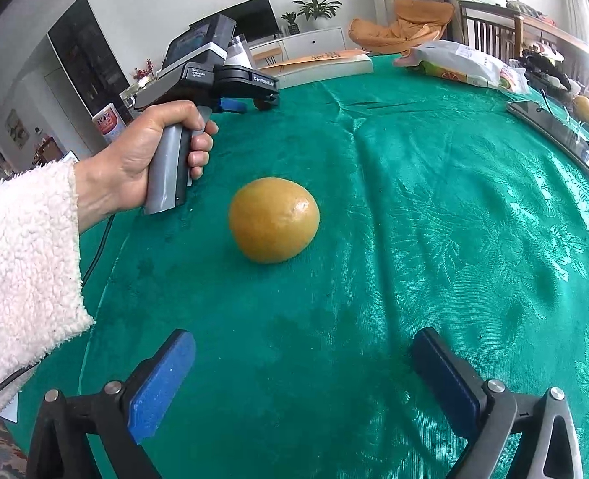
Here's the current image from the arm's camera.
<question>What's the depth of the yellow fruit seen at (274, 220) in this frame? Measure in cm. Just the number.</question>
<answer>13.1</answer>
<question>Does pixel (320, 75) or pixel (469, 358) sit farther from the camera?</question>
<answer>pixel (320, 75)</answer>
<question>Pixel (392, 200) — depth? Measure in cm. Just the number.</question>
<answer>16.1</answer>
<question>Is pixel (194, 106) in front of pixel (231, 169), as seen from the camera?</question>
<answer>Yes</answer>
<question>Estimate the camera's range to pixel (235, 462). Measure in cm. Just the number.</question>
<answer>8.7</answer>
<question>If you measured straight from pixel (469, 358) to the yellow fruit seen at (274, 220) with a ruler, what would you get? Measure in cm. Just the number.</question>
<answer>11.9</answer>
